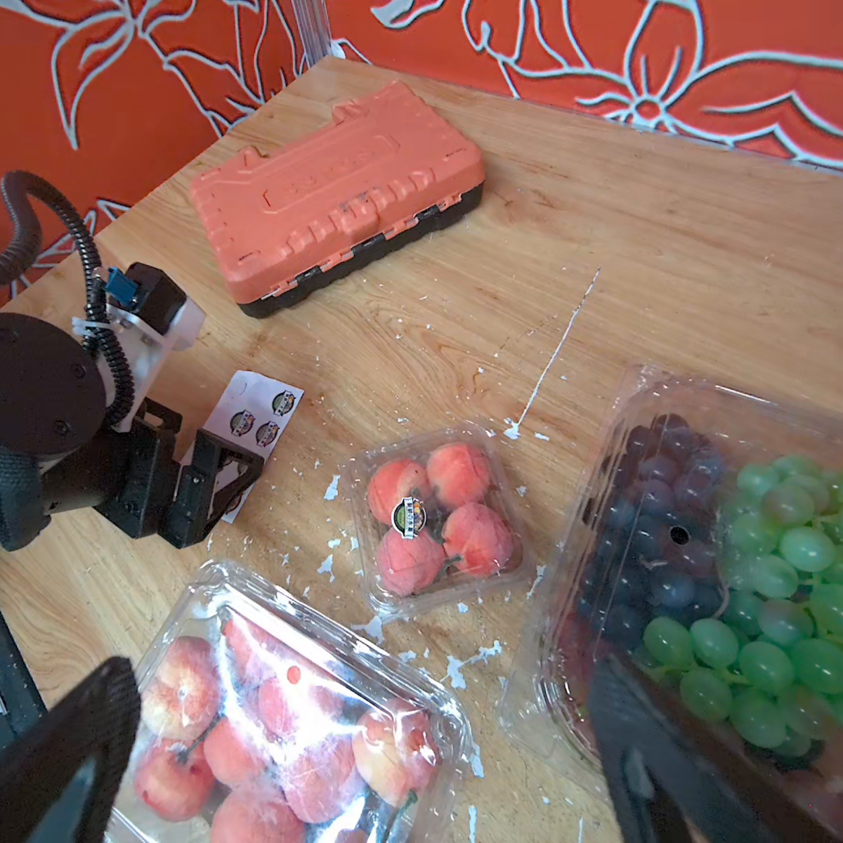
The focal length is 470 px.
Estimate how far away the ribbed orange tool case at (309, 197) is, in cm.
45.8
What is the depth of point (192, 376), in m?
0.449
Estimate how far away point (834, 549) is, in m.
0.212
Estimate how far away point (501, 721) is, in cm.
26.6
